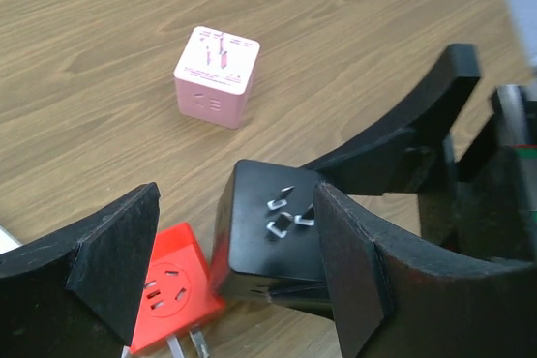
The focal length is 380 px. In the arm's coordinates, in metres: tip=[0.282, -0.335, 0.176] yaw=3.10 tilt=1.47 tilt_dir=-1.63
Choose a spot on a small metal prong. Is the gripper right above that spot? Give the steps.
Small metal prong: pixel (195, 333)
Spot straight below the gripper: (230, 226)
Offset right in the picture ~ -0.016 m
Offset up in the picture ~ -0.035 m
Picture right, in the arm's axes = (cos(yaw), sin(yaw)) = (cos(3.10), sin(3.10)) = (-0.999, 0.042)
Picture up, in the arm's axes = (-sin(yaw), cos(yaw)) = (-0.042, -0.999)
Move = offset right * picture right + offset up * picture up = -0.016 * (-0.999, 0.042) + (-0.035) * (-0.042, -0.999) = (0.017, 0.034) m
Target = tip + move = (0.282, -0.335) + (0.017, 0.034) = (0.299, -0.301) m
Distance to move = sqrt(0.017**2 + 0.034**2) = 0.038 m
Lined up (within 0.02 m)? 0.038 >= 0.02, so no
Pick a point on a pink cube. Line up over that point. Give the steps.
Pink cube: pixel (215, 69)
Spot straight below the gripper: (230, 226)
Offset right in the picture ~ -0.013 m
Offset up in the picture ~ 0.159 m
Picture right, in the arm's axes = (cos(yaw), sin(yaw)) = (cos(3.10), sin(3.10)) = (-0.999, 0.042)
Picture up, in the arm's axes = (-sin(yaw), cos(yaw)) = (-0.042, -0.999)
Move = offset right * picture right + offset up * picture up = -0.013 * (-0.999, 0.042) + 0.159 * (-0.042, -0.999) = (0.006, -0.159) m
Target = tip + move = (0.282, -0.335) + (0.006, -0.159) = (0.288, -0.494) m
Distance to move = sqrt(0.006**2 + (-0.159)**2) = 0.159 m
Lined up before moving (within 0.02 m)? 0.159 >= 0.02, so no
